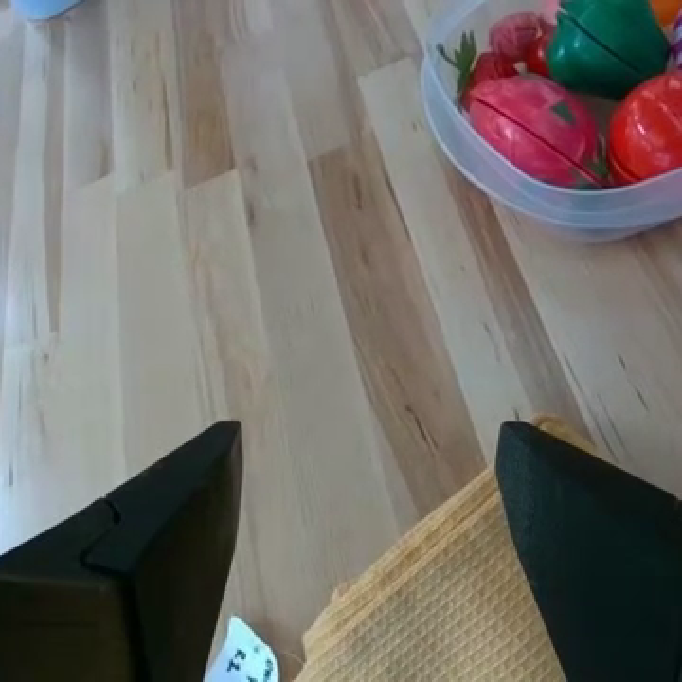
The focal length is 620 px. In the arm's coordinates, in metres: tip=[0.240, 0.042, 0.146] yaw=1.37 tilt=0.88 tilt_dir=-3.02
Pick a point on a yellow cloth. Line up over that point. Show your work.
Yellow cloth: at (432, 618)
Where the gripper would land: (483, 553)
Offset right in the picture ≈ -0.020 m
Offset up in the picture ≈ -0.020 m
Picture right, in the arm's axes = (cos(yaw), sin(yaw)) = (cos(1.37), sin(1.37)) = (0.199, 0.980)
Picture up, in the arm's axes = (-sin(yaw), cos(yaw)) = (-0.980, 0.199)
Move = offset right × picture right + offset up × picture up = -0.020 × (0.199, 0.980) + (-0.020) × (-0.980, 0.199) = (0.016, -0.024) m
Goal = tip + move = (0.240, 0.042) + (0.016, -0.024) = (0.256, 0.018) m
Length of the move = √(0.016² + (-0.024)²) = 0.029 m
Already lined up (within 0.02 m)? 0.029 ≥ 0.02, so no
